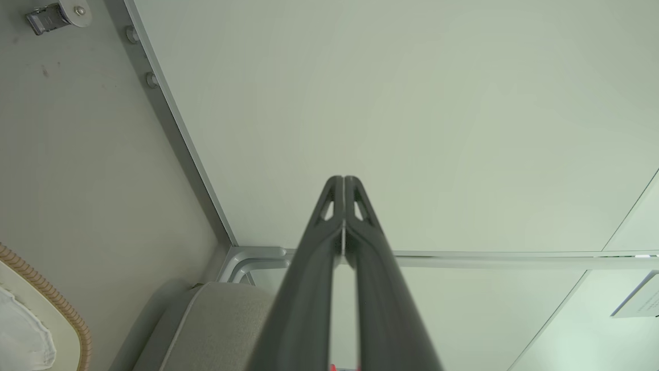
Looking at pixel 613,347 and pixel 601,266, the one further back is pixel 613,347.
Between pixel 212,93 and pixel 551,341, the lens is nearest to pixel 212,93.
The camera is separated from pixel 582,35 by four hundred thirty-one millimetres.
